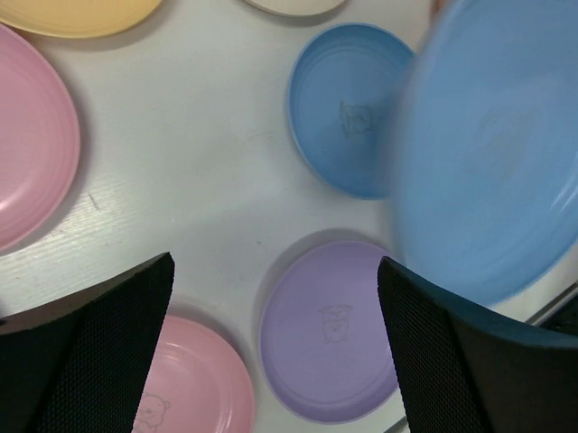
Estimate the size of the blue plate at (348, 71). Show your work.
True size ~ 18.5 cm
Edges: (328, 182), (360, 23)
Size in pixels = sqrt((360 - 328)**2 + (182 - 23)**2) = 162 px
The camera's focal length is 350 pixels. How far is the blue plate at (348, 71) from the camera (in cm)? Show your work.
Depth = focal length * true size / size in pixels = 350 * 18.5 / 162 = 40.0 cm
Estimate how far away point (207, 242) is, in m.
0.35
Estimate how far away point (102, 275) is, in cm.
31.8
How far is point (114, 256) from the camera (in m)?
0.32
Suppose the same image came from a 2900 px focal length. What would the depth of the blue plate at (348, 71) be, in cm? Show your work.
Depth = focal length * true size / size in pixels = 2900 * 18.5 / 162 = 331.2 cm
